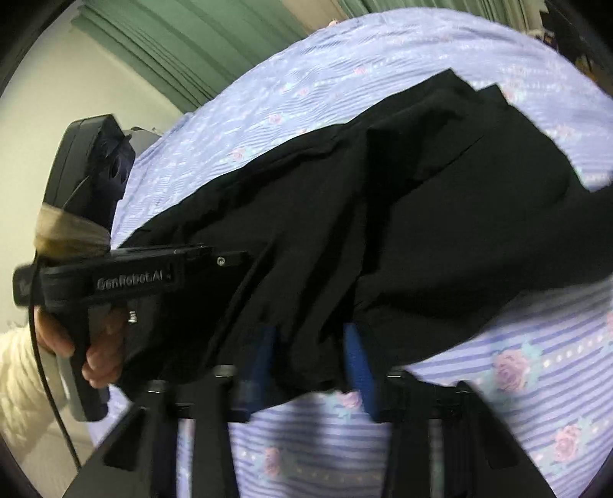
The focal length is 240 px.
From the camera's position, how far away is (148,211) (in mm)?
426

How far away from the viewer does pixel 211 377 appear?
71 millimetres

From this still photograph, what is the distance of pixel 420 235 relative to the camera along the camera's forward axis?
110 mm

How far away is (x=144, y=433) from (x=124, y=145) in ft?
0.53

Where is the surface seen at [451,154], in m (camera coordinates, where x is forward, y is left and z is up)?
(0.113, -0.086, 0.065)

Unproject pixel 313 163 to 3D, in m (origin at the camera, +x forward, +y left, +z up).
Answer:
(0.179, -0.004, 0.080)

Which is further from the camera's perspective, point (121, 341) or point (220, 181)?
point (220, 181)

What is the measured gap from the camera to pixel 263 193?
0.656ft

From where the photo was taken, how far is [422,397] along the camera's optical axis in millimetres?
61

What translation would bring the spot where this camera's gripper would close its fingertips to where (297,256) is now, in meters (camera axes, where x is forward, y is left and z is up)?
(0.013, 0.008, 0.040)

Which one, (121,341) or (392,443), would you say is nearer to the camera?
(392,443)

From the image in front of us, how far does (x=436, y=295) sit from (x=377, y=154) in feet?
0.32

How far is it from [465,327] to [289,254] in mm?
110

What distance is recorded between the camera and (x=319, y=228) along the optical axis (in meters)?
0.14

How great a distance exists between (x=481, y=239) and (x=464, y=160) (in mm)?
53

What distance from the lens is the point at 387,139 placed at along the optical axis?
0.462 feet

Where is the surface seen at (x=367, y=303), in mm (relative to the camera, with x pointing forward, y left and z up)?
(113, -29, -20)

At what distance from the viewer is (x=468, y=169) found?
10.4 cm

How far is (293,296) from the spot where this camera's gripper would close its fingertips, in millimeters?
20

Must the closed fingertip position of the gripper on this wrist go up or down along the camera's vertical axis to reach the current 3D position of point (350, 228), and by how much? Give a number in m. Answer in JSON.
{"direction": "up", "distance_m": 0.056}

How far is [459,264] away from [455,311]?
0.073 ft

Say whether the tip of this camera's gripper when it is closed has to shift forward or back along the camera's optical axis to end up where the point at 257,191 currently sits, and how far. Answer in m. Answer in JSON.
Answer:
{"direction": "forward", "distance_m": 0.074}

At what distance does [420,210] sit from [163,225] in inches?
8.85

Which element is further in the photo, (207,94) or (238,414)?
(207,94)

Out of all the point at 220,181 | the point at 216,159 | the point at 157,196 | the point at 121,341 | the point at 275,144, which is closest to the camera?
the point at 121,341

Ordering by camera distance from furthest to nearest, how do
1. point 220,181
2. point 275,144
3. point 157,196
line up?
point 157,196
point 275,144
point 220,181

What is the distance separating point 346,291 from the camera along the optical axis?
0.392ft
